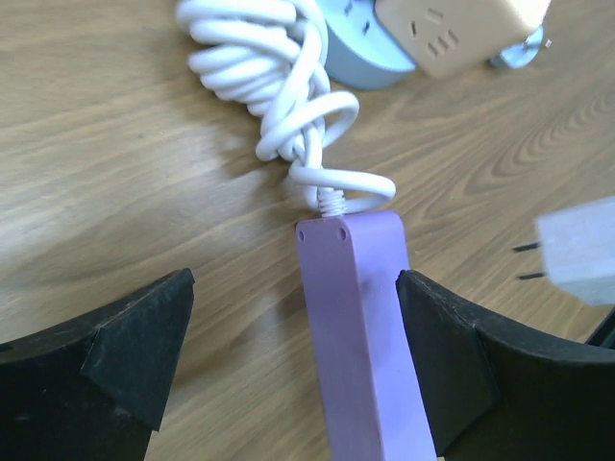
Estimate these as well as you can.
What's the depth to the point at (582, 150)?
350 mm
At what distance from the camera does the point at (462, 39) appear?
176 mm
How much distance separates the camera from the point at (77, 378)?
77 mm
Depth estimate for the point at (410, 430), please.
171 mm
Is the point at (521, 174) less than 500 mm from the camera? Reply YES or NO.
YES
